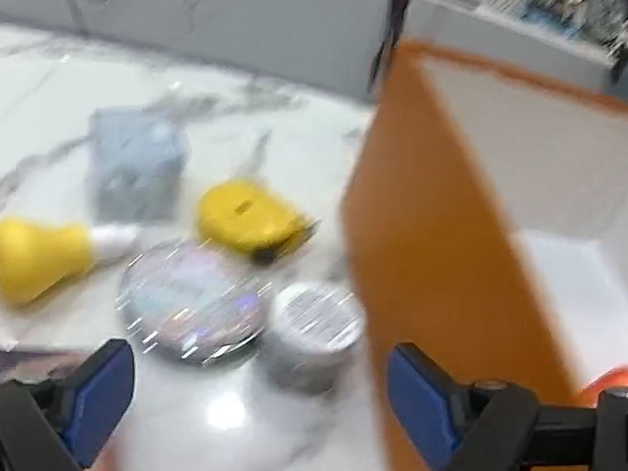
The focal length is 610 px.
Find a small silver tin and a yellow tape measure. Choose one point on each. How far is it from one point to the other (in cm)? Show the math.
Small silver tin: at (313, 333), depth ≈ 25.0 cm
Yellow tape measure: at (245, 217), depth ≈ 32.1 cm
Difference in the image plane ≈ 5.7 cm
Depth difference = 32.1 - 25.0 = 7.1 cm
Straight-line distance = sqrt(difference in the image plane^2 + depth difference^2) = sqrt(5.7^2 + 7.1^2) = 9.1 cm
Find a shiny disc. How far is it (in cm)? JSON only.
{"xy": [193, 301], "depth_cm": 27.8}
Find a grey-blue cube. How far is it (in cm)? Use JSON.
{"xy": [137, 165], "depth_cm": 30.7}
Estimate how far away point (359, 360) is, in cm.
28.6
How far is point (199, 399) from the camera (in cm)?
25.1
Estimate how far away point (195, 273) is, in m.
0.291
